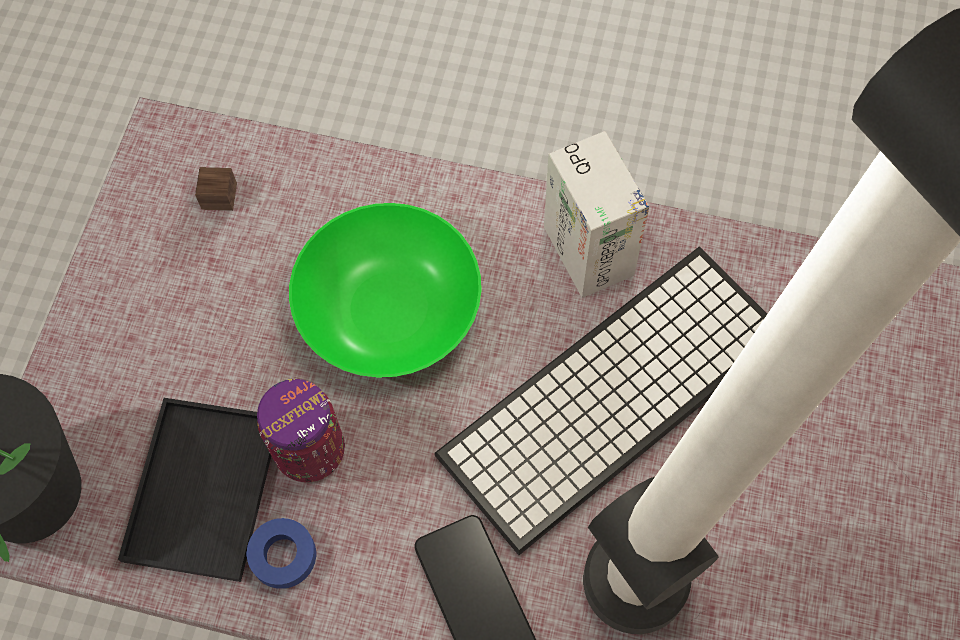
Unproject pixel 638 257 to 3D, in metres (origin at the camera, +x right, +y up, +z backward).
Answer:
(0.169, 0.067, -1.346)

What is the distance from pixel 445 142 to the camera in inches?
83.54

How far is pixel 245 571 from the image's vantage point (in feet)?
3.992

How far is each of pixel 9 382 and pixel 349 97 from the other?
1115 millimetres

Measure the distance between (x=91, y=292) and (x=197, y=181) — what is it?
6.38 inches

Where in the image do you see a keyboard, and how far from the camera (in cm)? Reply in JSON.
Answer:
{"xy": [603, 400], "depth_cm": 126.6}

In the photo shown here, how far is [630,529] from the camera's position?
1029 mm

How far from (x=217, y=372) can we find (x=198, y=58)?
1055 mm

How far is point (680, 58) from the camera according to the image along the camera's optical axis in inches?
85.92

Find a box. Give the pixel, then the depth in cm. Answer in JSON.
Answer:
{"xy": [594, 213], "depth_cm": 119.5}

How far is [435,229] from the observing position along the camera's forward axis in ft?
4.331

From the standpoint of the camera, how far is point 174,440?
1.268m

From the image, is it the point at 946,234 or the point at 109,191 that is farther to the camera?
the point at 109,191

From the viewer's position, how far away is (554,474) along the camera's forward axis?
1.233 metres

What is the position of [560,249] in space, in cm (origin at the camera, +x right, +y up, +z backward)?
(8.5, 7.4, -133.1)

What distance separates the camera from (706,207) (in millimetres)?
2064

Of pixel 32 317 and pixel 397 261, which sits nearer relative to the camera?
pixel 397 261

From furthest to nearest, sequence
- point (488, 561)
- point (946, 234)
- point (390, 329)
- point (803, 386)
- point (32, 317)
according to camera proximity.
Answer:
point (32, 317), point (390, 329), point (488, 561), point (803, 386), point (946, 234)

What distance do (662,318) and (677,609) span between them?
0.300m
